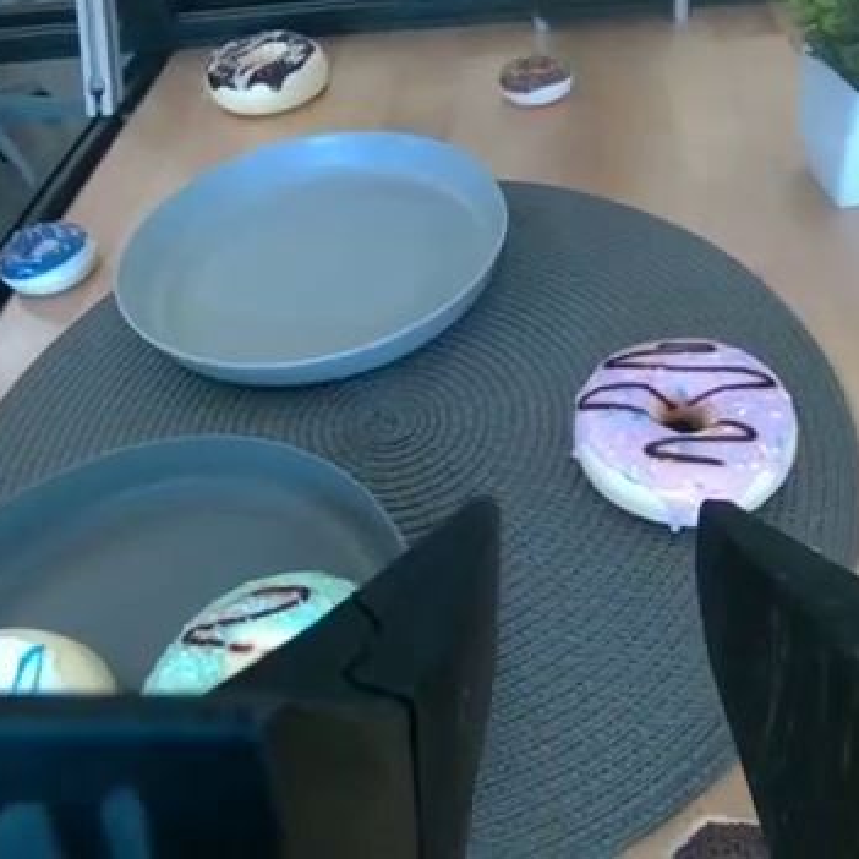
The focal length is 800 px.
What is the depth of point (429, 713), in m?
0.063
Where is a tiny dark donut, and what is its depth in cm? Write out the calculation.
Location: (539, 72)
Endpoints: (499, 80), (566, 64)
Apparent size = sqrt((566 - 499)^2 + (80 - 64)^2) = 69 px
Actual size ≈ 4.6 cm
Distance from the camera = focal length * actual size / apparent size = 800 * 4.6 / 69 = 53.3 cm
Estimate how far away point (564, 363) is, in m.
0.349
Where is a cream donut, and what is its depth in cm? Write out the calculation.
Location: (686, 419)
Endpoints: (573, 435), (796, 435)
Apparent size = 796 - 573 = 223 px
Actual size ≈ 7.9 cm
Distance from the camera = focal length * actual size / apparent size = 800 * 7.9 / 223 = 28.3 cm
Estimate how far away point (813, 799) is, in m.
0.074
